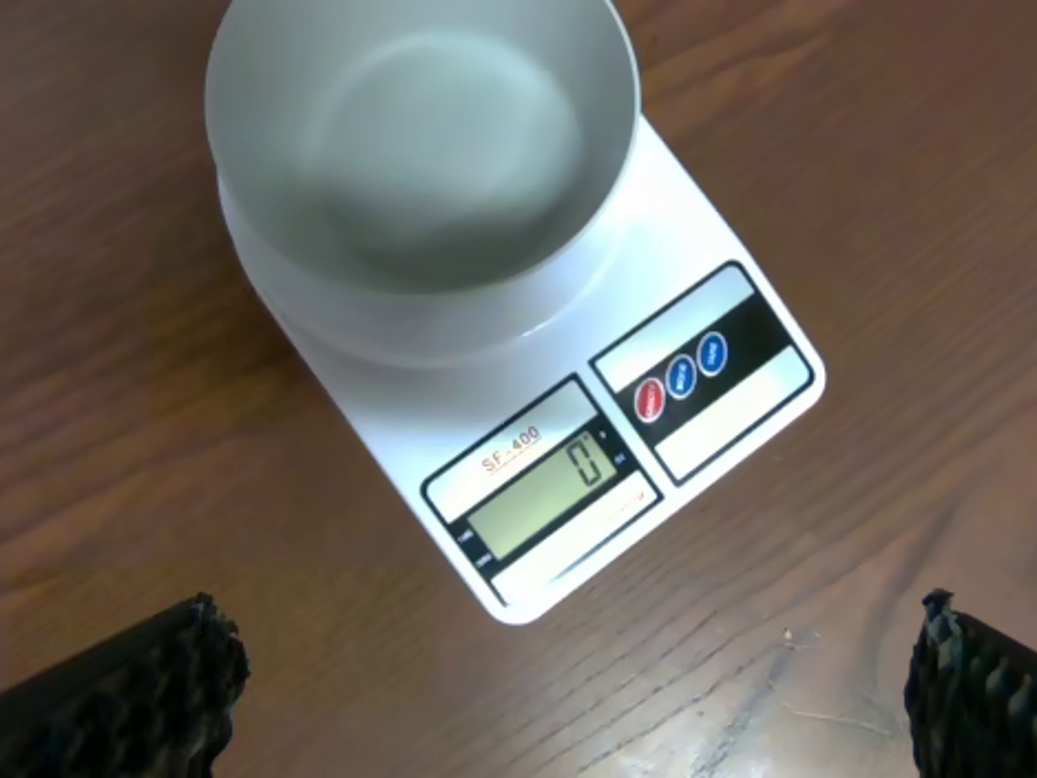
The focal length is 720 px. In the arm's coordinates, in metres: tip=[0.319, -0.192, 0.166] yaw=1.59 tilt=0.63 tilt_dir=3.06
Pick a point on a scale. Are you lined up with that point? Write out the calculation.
Scale: at (553, 432)
Where the gripper would land if lowered straight down: (543, 572)
Gap right in the image ~ 0.003 m
Gap up in the image ~ 0.048 m
Image right, in the arm's axes = (cos(yaw), sin(yaw)) = (cos(1.59), sin(1.59)) = (-0.019, 1.000)
Image up, in the arm's axes = (-sin(yaw), cos(yaw)) = (-1.000, -0.019)
Move = gap right * image right + gap up * image up = 0.003 * (-0.019, 1.000) + 0.048 * (-1.000, -0.019) = (-0.048, 0.002) m
New position = tip + move = (0.319, -0.192) + (-0.048, 0.002) = (0.271, -0.190) m
Distance to move = sqrt((-0.048)**2 + 0.002**2) = 0.048 m
Lined up (within 0.02 m)? 0.048 >= 0.02, so no
